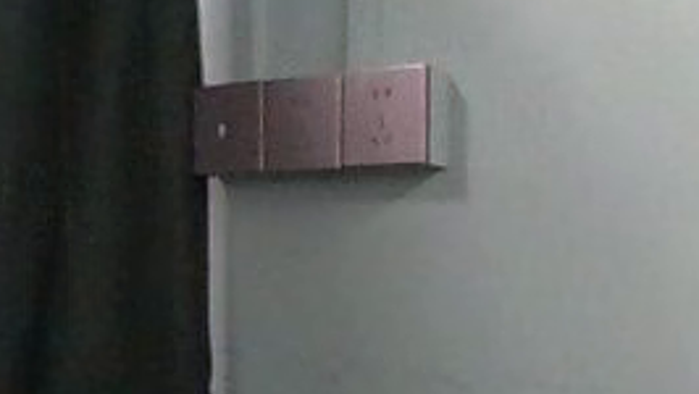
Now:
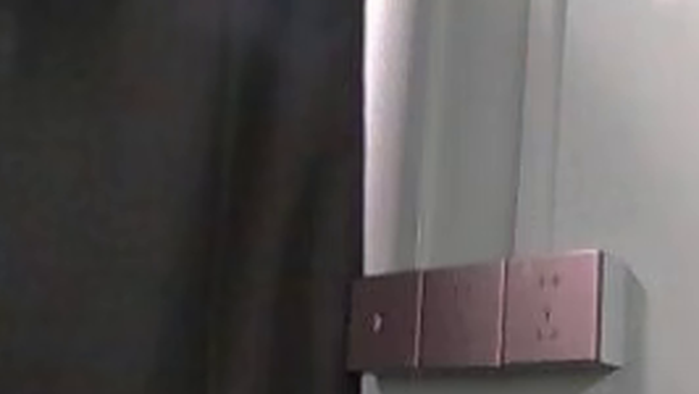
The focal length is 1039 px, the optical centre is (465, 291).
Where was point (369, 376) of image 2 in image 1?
[214, 179]
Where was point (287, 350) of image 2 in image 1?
[136, 158]
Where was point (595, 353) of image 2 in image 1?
[425, 156]
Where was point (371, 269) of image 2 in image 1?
[211, 79]
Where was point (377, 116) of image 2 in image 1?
out of view
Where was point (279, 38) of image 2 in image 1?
out of view
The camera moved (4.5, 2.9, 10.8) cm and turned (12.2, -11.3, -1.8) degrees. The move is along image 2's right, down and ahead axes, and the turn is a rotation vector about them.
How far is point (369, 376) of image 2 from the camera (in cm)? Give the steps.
Same point in image 1: (214, 179)
Lens distortion: small
With the camera's turn undone = (214, 179) rotated by (-12.2, 11.3, 1.8) degrees = (424, 397)
Shift in x = 424 - 369 = 55 px
Pixels from centre = 424 - 465 = -41 px
Depth = (focal length * move right - pixels from centre * move ahead) / shift = (1039 * 4.5 - (-41) * 10.8) / 55 = (4675.5 - (-442.8)) / 55 = 5118.3 / 55 = 93.1 cm
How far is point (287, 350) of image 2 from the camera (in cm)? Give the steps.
Same point in image 1: (136, 158)
Lens distortion: small
With the camera's turn undone = (136, 158) rotated by (-12.2, 11.3, 1.8) degrees = (353, 375)
Shift in x = 353 - 287 = 66 px
Pixels from centre = 353 - 465 = -112 px
Depth = (focal length * move right - pixels from centre * move ahead) / shift = (1039 * 4.5 - (-112) * 10.8) / 66 = (4675.5 - (-1209.6)) / 66 = 5885.1 / 66 = 89.2 cm
